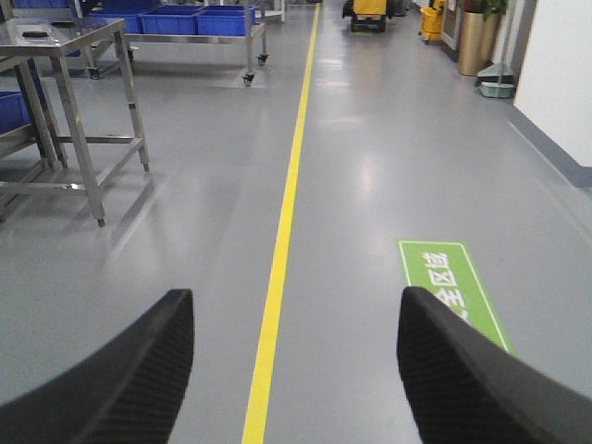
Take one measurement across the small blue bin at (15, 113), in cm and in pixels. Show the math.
True span ≈ 18.3 cm
Edges: (15, 92), (15, 128)
Span in pixels = 128 − 92 = 36 px
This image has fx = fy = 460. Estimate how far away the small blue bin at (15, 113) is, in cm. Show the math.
Distance = focal length × true span / span in pixels = 460 × 18.3 / 36 = 233.8 cm
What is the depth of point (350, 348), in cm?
145.6
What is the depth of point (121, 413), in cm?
7.3
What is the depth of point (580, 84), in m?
2.437
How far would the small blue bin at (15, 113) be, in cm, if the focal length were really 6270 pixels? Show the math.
Distance = focal length × true span / span in pixels = 6270 × 18.3 / 36 = 3187.2 cm
